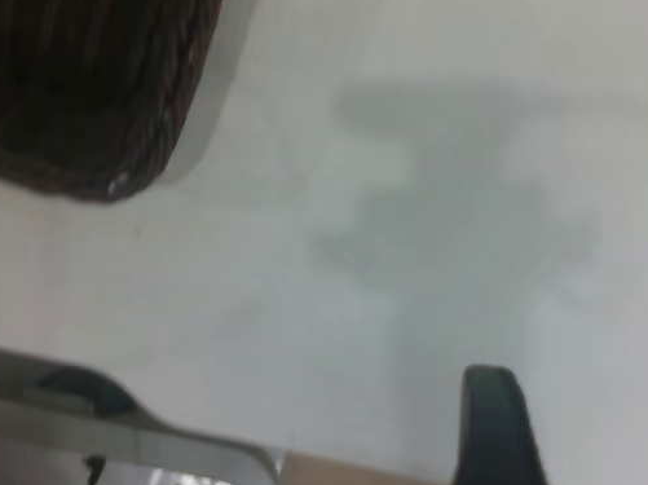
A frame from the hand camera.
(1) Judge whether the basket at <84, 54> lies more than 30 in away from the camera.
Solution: no
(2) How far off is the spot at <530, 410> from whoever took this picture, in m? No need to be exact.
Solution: 0.48 m
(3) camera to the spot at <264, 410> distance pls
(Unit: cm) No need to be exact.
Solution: 47 cm
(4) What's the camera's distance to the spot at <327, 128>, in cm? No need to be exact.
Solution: 45 cm
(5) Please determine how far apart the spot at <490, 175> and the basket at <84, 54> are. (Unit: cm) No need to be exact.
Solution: 24 cm
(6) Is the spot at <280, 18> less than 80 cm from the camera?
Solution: yes
